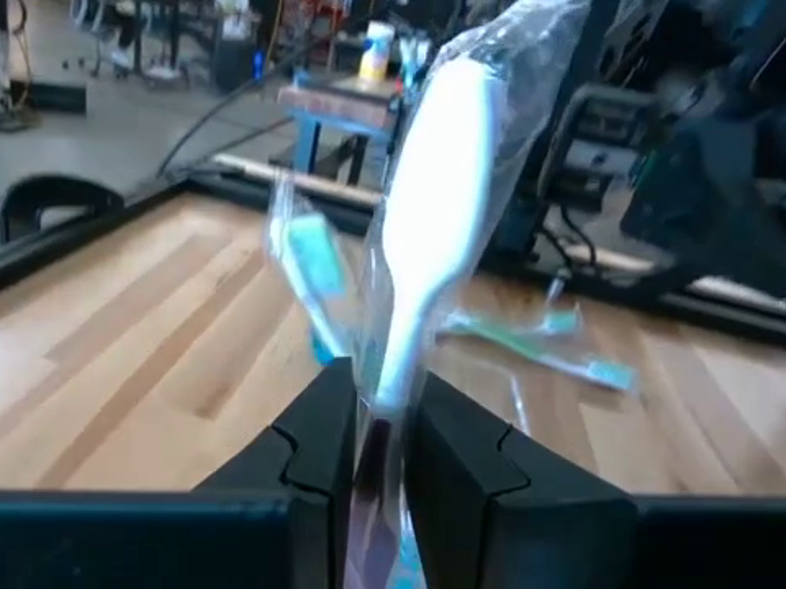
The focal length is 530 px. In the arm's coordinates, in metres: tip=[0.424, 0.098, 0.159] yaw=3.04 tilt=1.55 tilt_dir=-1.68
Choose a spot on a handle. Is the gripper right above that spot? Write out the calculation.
Handle: at (380, 406)
Spot straight below the gripper: (373, 392)
Offset right in the image ≈ -0.003 m
Offset up in the image ≈ -0.020 m
Image right, in the arm's axes = (cos(yaw), sin(yaw)) = (cos(3.04), sin(3.04)) = (-0.995, 0.101)
Image up, in the arm's axes = (-sin(yaw), cos(yaw)) = (-0.101, -0.995)
Move = offset right · image right + offset up · image up = -0.003 · (-0.995, 0.101) + (-0.020) · (-0.101, -0.995) = (0.005, 0.020) m
Target = tip + move = (0.424, 0.098) + (0.005, 0.020) = (0.429, 0.118) m
Length of the move = √(0.005² + 0.020²) = 0.021 m
Lined up (within 0.02 m)? 0.021 ≥ 0.02, so no
